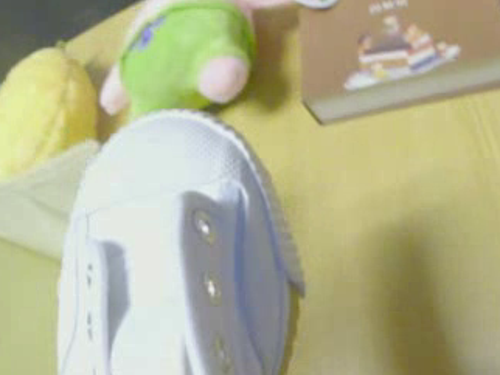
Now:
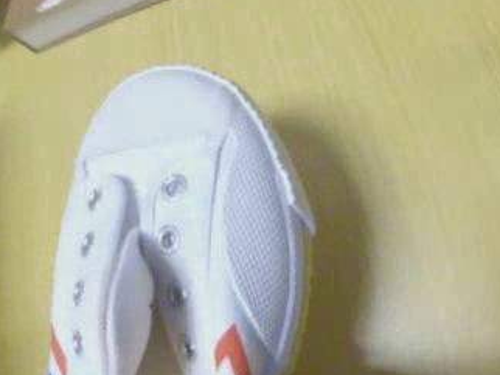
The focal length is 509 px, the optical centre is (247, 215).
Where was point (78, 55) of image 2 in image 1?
[380, 132]
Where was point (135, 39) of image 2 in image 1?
[445, 127]
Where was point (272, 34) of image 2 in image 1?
out of view
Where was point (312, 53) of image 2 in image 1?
out of view
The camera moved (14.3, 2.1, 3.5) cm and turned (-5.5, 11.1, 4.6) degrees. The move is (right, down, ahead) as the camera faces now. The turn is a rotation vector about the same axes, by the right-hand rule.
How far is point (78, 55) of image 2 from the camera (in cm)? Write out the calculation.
Match in image 1: (380, 132)
Lens distortion: too large to triangulate
Estimated depth ≈ 33.9 cm
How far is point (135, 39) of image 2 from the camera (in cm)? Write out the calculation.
Match in image 1: (445, 127)
Lens distortion: too large to triangulate
Estimated depth ≈ 32.0 cm
